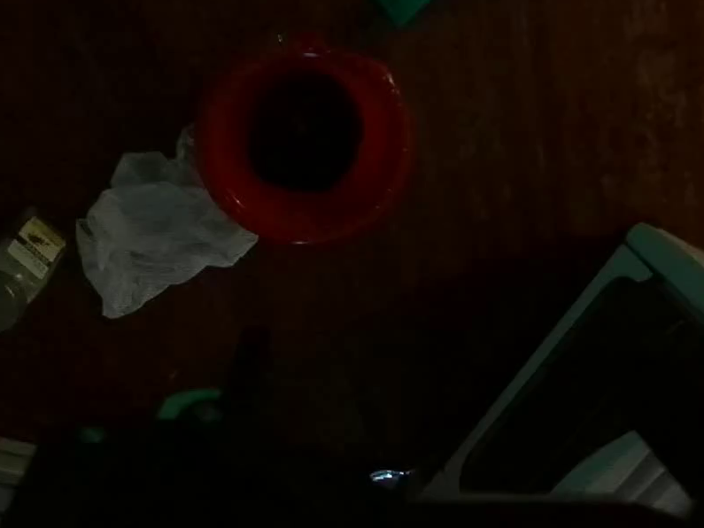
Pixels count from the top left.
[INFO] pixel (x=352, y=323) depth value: 567 millimetres.
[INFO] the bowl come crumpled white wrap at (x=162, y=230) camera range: 497 millimetres.
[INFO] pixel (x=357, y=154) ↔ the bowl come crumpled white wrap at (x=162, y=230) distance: 161 millimetres.
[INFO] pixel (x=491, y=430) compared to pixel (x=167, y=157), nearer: Pixel (x=167, y=157).
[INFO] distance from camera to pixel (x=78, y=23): 426 millimetres.
